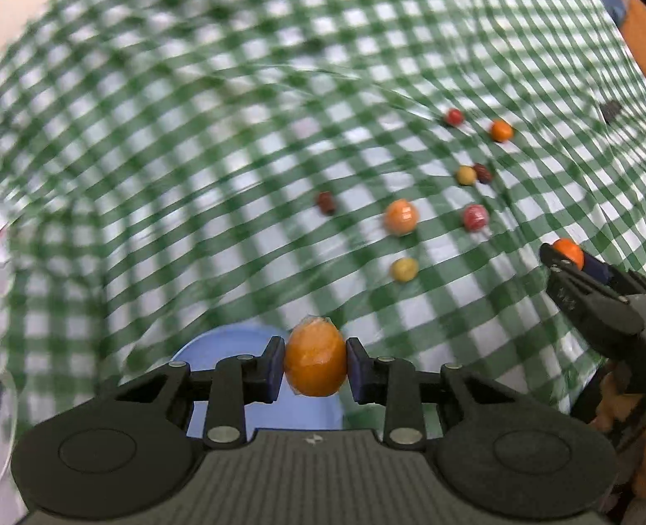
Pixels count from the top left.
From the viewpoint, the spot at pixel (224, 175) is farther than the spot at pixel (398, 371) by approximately 36.5 cm.
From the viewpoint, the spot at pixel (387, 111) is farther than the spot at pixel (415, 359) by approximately 16.9 cm.
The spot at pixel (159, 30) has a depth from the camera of 33.3 cm.
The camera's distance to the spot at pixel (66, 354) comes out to 27.2 cm.
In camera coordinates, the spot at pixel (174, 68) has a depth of 37.1 cm.
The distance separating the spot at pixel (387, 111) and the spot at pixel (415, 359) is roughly 37.9 cm.
